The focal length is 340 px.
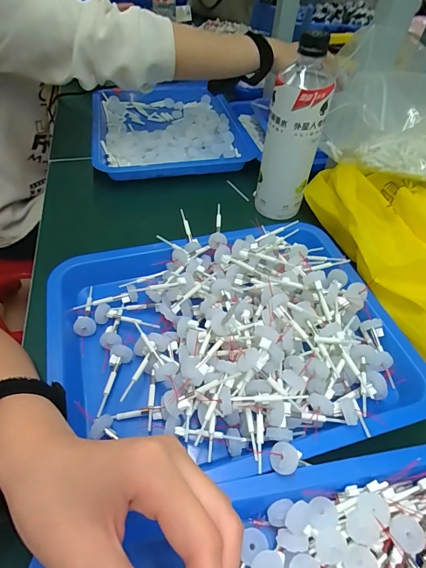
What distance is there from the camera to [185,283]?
345 millimetres

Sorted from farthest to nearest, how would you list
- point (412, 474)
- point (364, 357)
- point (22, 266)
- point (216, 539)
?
point (22, 266), point (364, 357), point (412, 474), point (216, 539)

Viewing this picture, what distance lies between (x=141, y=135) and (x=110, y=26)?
0.17 m

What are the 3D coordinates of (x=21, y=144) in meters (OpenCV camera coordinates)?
(-0.380, -0.276, 0.680)

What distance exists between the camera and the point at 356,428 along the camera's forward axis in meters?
0.27

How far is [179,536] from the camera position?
13.4cm

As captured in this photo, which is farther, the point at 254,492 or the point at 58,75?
the point at 58,75

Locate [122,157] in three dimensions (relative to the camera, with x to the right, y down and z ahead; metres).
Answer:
(-0.151, -0.210, 0.569)

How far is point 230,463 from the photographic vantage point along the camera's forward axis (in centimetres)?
25.1

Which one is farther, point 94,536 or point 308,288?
point 308,288

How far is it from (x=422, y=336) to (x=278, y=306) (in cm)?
16.3

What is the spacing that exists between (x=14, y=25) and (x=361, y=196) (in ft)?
1.78

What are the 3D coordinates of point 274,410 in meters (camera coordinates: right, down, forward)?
(0.047, 0.098, 0.261)

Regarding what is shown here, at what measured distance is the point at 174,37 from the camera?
18.47 inches

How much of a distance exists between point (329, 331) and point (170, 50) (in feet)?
1.46

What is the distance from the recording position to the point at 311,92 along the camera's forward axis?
37.3cm

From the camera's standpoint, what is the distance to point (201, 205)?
539 millimetres

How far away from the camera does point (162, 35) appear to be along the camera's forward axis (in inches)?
18.82

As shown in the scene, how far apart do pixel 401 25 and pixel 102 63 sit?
0.38 m

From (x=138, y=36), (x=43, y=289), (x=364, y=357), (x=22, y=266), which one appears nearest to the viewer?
(x=364, y=357)

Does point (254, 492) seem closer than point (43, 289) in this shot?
Yes

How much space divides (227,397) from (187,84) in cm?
67.3

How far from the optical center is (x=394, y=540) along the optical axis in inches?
9.03
